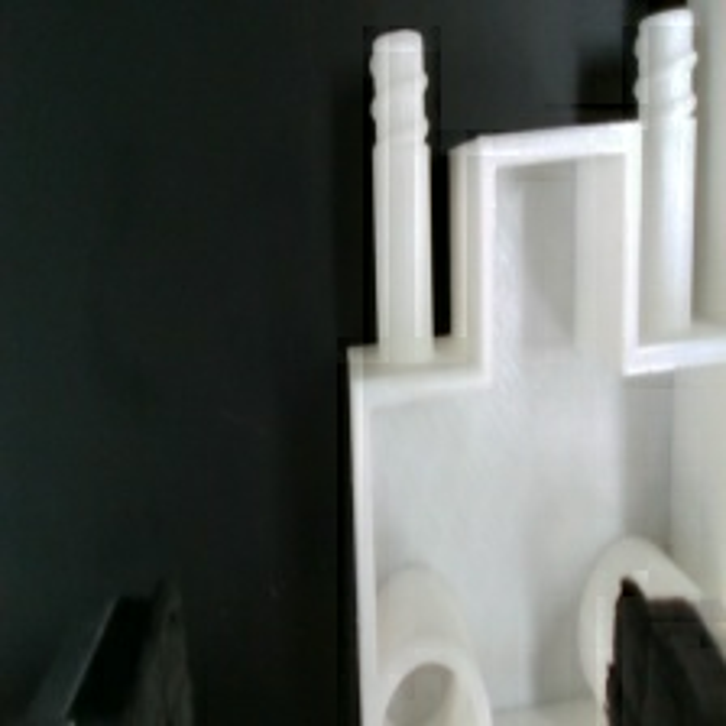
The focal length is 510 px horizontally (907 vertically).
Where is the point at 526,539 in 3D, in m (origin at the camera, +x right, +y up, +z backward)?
(0.049, -0.032, -0.158)

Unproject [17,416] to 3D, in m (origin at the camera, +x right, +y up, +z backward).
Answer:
(-0.098, -0.009, -0.143)

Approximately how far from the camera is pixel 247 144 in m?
0.141

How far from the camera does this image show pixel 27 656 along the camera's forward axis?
15.0cm

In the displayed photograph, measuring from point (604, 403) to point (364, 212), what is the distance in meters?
0.080

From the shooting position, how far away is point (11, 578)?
0.147 m

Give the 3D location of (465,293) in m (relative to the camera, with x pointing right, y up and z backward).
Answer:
(0.026, 0.010, -0.138)

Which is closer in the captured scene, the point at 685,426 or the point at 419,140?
the point at 419,140

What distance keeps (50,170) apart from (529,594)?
0.504 feet

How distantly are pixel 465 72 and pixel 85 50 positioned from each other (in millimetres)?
102

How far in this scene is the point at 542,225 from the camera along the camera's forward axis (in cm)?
14.9

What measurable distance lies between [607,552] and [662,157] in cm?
6.8

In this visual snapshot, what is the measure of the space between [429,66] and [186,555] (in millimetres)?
106

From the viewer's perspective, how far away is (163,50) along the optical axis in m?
0.137

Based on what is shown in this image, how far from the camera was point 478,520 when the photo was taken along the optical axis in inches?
6.14

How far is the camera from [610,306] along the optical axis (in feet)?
0.434

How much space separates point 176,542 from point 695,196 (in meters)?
0.159

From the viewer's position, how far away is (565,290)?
0.494 ft

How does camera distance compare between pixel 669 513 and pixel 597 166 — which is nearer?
pixel 597 166

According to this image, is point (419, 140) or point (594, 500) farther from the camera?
point (594, 500)

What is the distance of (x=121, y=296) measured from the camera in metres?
0.142
